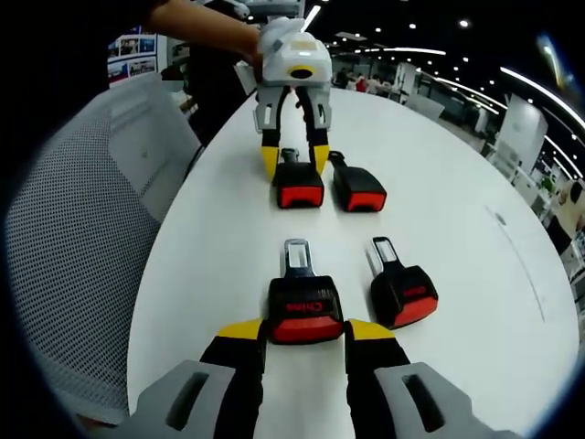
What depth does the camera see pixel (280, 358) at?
Approximately 4.5 inches.
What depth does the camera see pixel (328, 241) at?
Approximately 7.5 inches.
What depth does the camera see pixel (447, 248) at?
Approximately 7.5 inches.
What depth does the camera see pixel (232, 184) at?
Approximately 9.8 inches.
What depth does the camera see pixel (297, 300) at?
Approximately 4.6 inches.
